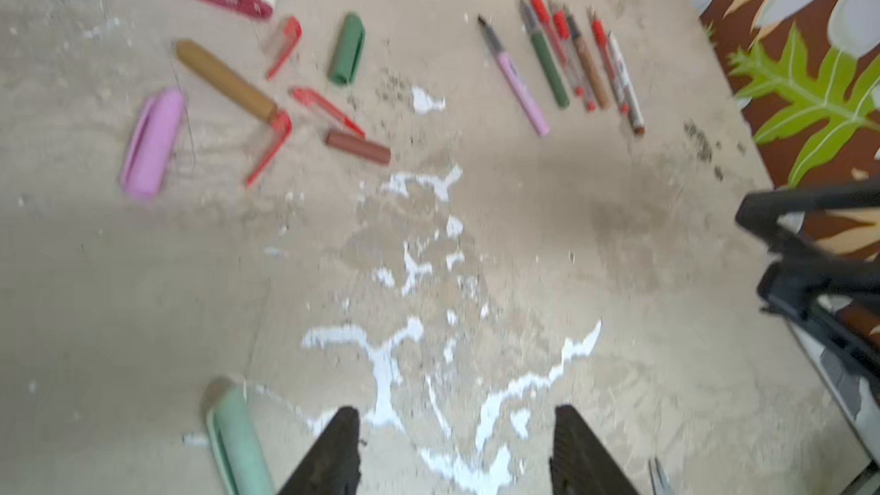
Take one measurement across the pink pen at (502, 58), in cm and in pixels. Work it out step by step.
Physical size ~ 12.2 cm
Opposite edges: (479, 16), (545, 134)
Apparent size = sqrt((545 - 479)**2 + (134 - 16)**2) = 135 px
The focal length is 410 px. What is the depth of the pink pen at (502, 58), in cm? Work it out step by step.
Depth = focal length * physical size / apparent size = 410 * 12.2 / 135 = 37.1 cm
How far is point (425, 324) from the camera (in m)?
0.255
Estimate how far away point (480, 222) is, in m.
0.303
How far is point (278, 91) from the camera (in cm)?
26.1
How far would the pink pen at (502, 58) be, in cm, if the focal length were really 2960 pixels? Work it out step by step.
Depth = focal length * physical size / apparent size = 2960 * 12.2 / 135 = 267.5 cm
